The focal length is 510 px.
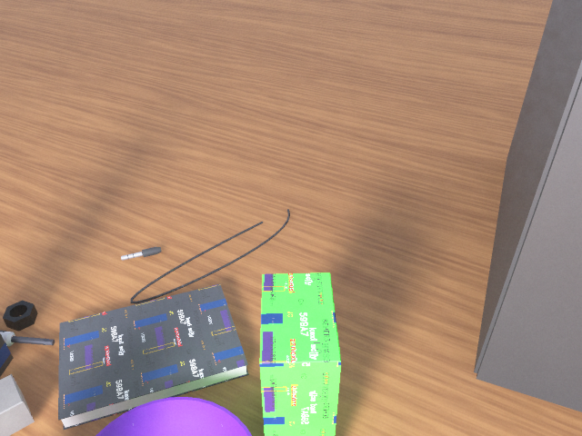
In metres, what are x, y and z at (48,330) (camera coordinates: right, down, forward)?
(-0.299, 0.138, 0.626)

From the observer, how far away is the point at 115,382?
1.780ft

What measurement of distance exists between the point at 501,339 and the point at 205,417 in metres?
0.308

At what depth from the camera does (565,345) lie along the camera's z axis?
1.617 feet

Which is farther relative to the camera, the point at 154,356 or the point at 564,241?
the point at 154,356

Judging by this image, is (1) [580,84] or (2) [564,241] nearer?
(1) [580,84]

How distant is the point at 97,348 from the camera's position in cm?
57.9

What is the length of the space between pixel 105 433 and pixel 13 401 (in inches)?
4.31

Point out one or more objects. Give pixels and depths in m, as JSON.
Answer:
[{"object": "plug", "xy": [143, 253], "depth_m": 0.726}, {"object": "nut", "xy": [15, 312], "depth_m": 0.639}, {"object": "book", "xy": [145, 354], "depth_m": 0.572}]

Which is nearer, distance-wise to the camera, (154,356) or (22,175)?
(154,356)

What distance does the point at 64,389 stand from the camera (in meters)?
0.537

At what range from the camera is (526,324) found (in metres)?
0.497

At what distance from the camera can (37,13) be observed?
174.9 cm

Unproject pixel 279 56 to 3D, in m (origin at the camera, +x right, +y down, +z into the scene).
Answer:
(-0.031, -0.443, 1.393)

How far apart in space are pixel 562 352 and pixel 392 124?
0.654m

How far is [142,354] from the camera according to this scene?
1.876ft

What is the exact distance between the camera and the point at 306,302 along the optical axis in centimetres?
43.5

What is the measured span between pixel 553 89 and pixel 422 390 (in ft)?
1.104
